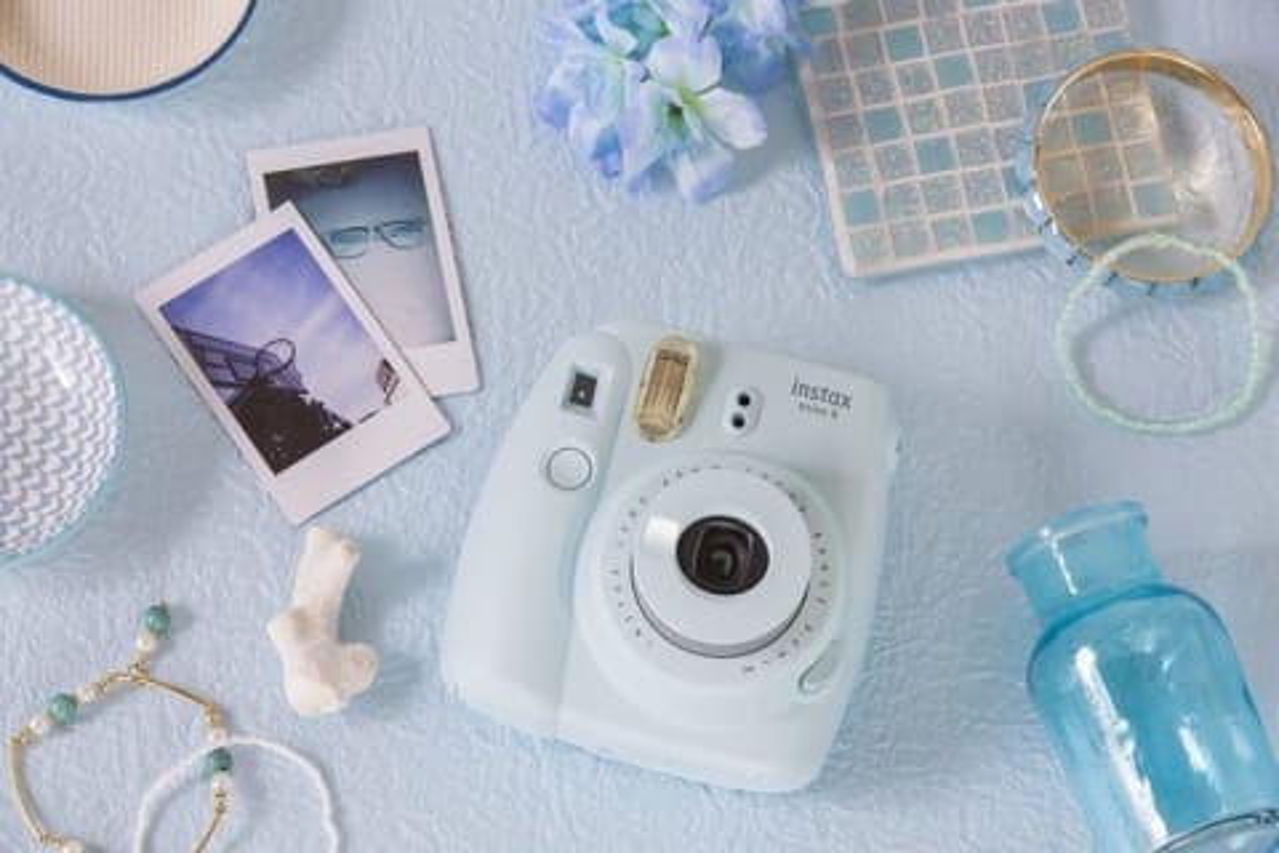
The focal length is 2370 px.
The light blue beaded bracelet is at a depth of 0.705 m.
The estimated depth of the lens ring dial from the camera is 0.618 m.
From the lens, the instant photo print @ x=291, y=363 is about 0.703 m away.
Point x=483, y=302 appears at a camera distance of 0.710 m.
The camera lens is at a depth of 0.619 m.
